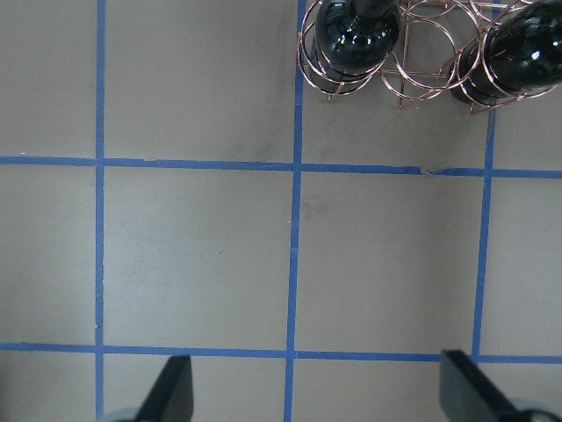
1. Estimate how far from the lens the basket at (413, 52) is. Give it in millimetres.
490
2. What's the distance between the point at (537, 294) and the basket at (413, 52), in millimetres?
344
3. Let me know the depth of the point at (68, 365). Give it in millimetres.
522
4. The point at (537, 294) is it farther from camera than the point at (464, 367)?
Yes
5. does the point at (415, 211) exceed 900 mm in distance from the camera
No
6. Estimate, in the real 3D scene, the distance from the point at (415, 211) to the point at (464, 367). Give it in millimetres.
394
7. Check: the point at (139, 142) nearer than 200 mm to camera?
No
